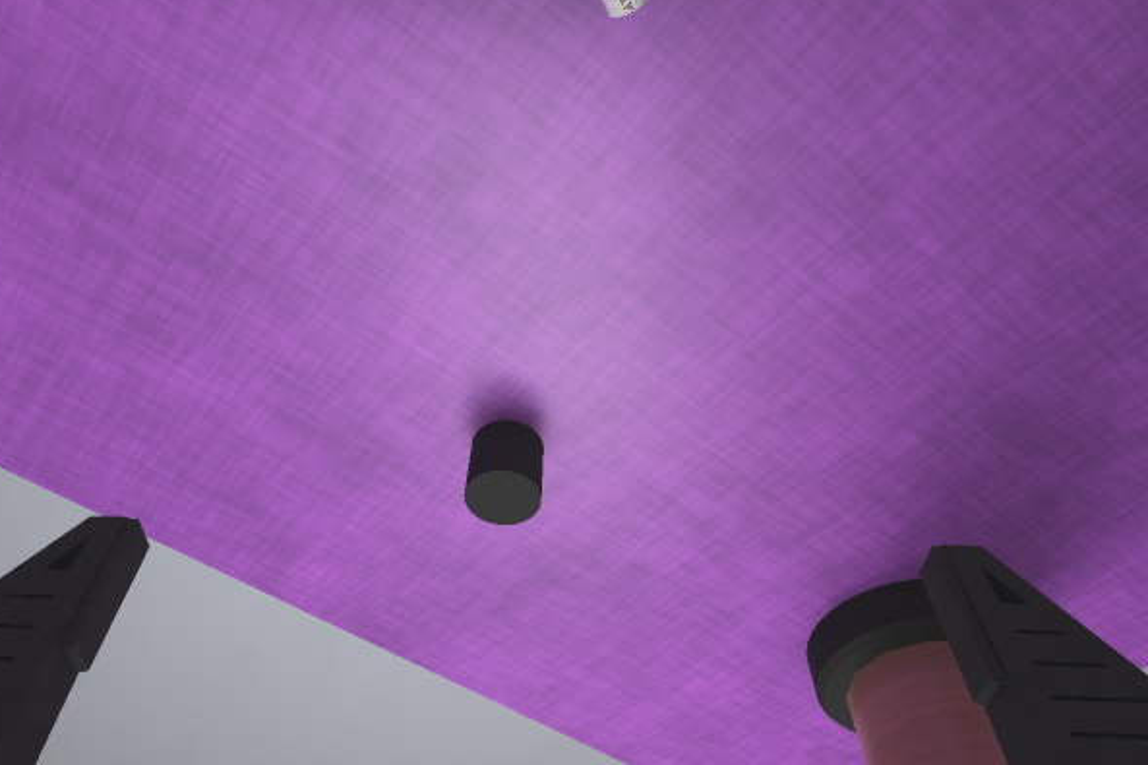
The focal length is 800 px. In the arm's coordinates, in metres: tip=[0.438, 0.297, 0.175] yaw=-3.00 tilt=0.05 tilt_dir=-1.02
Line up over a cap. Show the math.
Cap: pixel (504, 473)
Where the gripper would land: (554, 139)
Error right in the image ≈ -0.012 m
Error up in the image ≈ -0.108 m
Image right, in the arm's axes = (cos(yaw), sin(yaw)) = (cos(-3.00), sin(-3.00)) = (-0.990, -0.141)
Image up, in the arm's axes = (-sin(yaw), cos(yaw)) = (0.141, -0.990)
Move = error right × image right + error up × image up = -0.012 × (-0.990, -0.141) + (-0.108) × (0.141, -0.990) = (-0.003, 0.109) m
New position = tip + move = (0.438, 0.297) + (-0.003, 0.109) = (0.435, 0.406) m
Distance to move = √((-0.003)² + 0.109²) = 0.109 m
Lined up before moving (within 0.02 m)? 0.109 ≥ 0.02, so no
